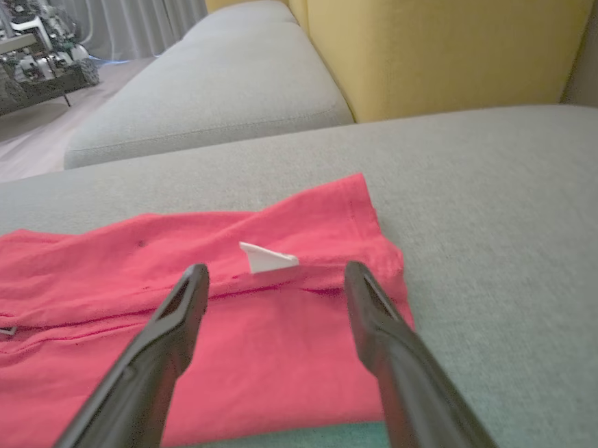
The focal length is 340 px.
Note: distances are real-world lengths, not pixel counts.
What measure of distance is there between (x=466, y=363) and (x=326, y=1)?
925mm

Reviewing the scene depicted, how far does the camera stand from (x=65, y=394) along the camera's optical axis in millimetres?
165

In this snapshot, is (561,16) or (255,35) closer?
(561,16)

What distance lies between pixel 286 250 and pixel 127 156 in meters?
0.518

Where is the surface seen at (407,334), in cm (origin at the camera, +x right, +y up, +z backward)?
(2.5, -2.6, -8.3)

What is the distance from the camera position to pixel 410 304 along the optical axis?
0.203 meters

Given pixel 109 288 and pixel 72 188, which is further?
pixel 72 188

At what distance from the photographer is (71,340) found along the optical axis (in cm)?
18.6

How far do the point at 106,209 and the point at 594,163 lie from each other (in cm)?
43.4

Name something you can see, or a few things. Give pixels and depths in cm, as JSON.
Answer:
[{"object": "jersey", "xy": [96, 358], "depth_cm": 17.8}]

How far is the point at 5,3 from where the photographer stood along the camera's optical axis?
207.9 cm

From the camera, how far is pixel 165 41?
3.324 metres

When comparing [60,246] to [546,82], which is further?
[546,82]

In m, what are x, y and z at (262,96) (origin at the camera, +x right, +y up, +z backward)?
(-0.071, 0.243, -0.642)

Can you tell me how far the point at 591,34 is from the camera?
0.490m

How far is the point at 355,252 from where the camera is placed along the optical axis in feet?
0.668

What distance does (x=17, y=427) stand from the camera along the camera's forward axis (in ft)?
0.499

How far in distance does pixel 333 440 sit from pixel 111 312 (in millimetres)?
139
